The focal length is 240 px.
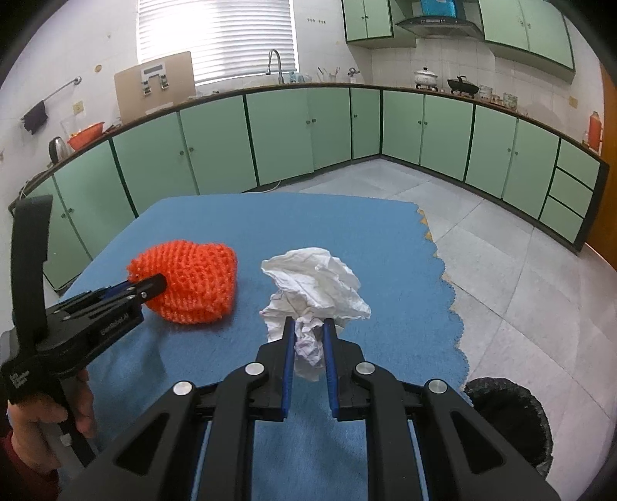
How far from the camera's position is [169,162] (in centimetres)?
113.9

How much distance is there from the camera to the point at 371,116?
6.087 feet

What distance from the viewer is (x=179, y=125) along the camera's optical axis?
3.450 ft

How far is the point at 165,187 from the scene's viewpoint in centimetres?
120.2

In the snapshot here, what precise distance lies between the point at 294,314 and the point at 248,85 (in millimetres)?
2052

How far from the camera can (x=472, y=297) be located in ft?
2.625

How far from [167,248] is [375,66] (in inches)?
124.06

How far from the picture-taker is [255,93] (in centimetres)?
120.7

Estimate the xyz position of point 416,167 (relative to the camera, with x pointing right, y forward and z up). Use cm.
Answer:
(100.5, 191.9, 88.4)

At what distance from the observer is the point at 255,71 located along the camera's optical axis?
1509 mm

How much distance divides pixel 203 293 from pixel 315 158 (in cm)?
179.9

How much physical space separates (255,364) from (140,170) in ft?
4.860

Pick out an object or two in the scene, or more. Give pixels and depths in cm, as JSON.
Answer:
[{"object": "bench", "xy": [347, 231], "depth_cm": 29.3}]

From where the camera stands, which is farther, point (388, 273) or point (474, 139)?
point (474, 139)

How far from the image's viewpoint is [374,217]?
311mm

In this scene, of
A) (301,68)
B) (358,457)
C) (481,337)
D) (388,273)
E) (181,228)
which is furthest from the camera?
(301,68)

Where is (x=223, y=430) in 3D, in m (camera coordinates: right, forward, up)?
(-0.022, 0.047, -0.043)

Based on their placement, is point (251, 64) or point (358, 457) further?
point (251, 64)
